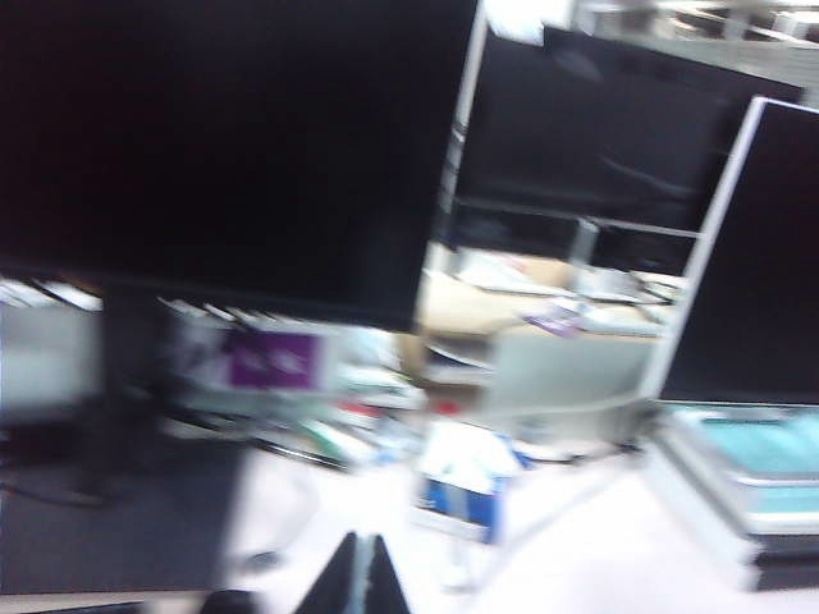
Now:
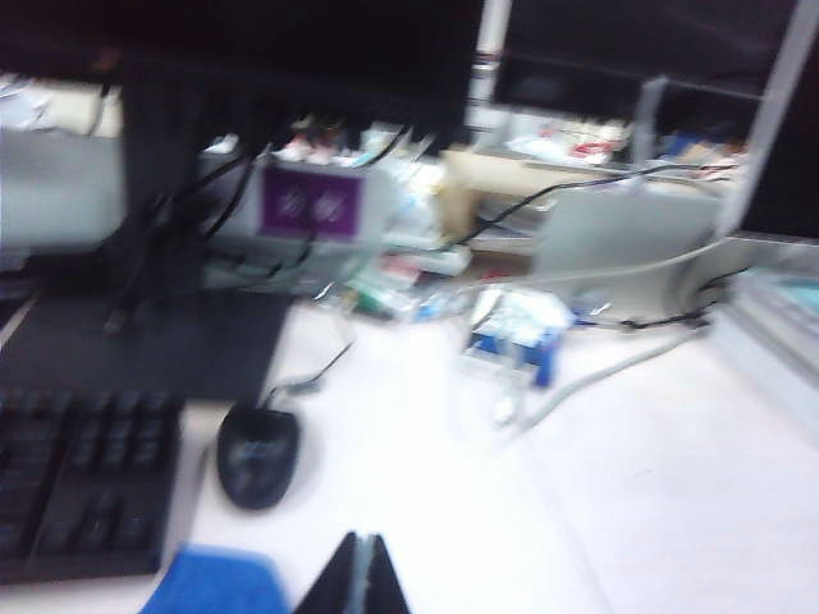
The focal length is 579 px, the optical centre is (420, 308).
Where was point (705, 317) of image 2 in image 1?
[643, 448]
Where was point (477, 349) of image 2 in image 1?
[430, 500]
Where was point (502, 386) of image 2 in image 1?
[454, 542]
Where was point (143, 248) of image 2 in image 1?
[113, 419]
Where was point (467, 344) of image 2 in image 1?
[421, 494]
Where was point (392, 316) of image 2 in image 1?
[350, 460]
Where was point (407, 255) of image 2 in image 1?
[365, 393]
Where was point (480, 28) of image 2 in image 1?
[423, 258]
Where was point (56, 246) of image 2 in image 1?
[28, 412]
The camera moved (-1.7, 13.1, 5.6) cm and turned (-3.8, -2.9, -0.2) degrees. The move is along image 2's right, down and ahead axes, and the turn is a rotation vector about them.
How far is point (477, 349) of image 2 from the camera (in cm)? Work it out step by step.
Match in image 1: (430, 500)
Lens distortion: small
Without the rotation = (430, 500) rotated by (3.8, 2.9, 0.2) degrees = (458, 459)
Disparity in y = 459 - 349 = 110 px
Pixels from centre = 459 - 308 = 151 px
Depth = (focal length × move down - pixels from centre × move ahead) / disparity = (579 × 13.1 - 151 × 5.6) / 110 = (7584.9 - 845.6) / 110 = 6739.3 / 110 = 61.3 cm
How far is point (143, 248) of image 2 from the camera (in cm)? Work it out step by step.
Match in image 1: (113, 419)
Lens distortion: small
Without the rotation = (113, 419) rotated by (3.8, 2.9, 0.2) degrees = (152, 376)
Disparity in y = 376 - 248 = 128 px
Pixels from centre = 376 - 308 = 68 px
Depth = (focal length × move down - pixels from centre × move ahead) / disparity = (579 × 13.1 - 68 × 5.6) / 128 = (7584.9 - 380.8) / 128 = 7204.1 / 128 = 56.3 cm
